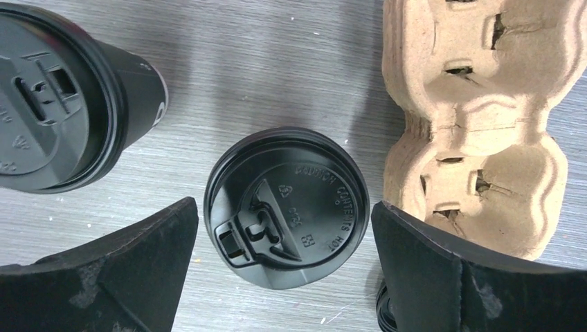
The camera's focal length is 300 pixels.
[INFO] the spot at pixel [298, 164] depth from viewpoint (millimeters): 144
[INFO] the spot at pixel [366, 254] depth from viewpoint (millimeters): 296
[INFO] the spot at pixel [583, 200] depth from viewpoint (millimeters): 283
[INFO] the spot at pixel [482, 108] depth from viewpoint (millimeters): 174
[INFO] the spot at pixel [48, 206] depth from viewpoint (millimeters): 271
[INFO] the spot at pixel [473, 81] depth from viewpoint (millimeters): 195
